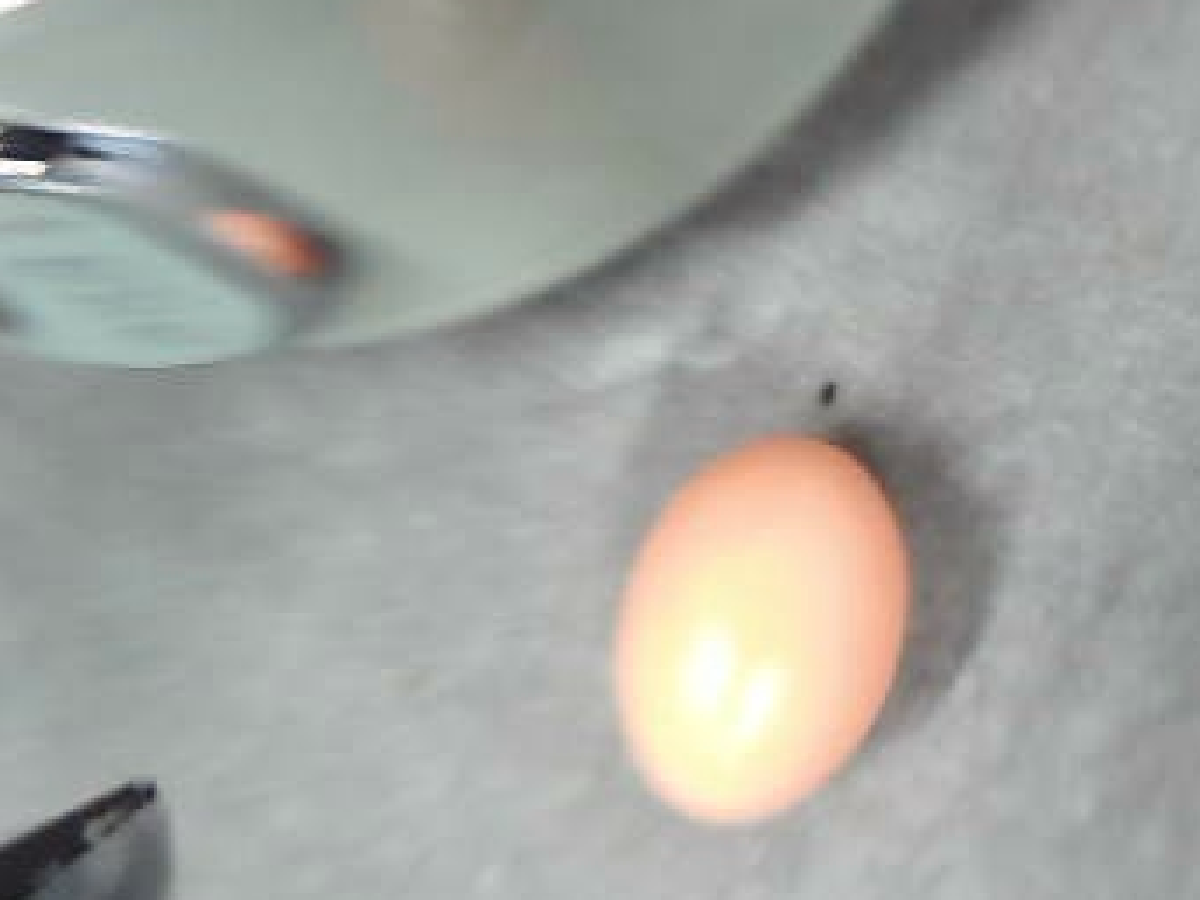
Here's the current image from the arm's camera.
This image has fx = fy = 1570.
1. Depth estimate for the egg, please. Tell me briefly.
Roughly 227 mm.
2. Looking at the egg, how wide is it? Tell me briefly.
The egg: about 42 mm.
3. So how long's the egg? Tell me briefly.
Around 60 mm, longest side.
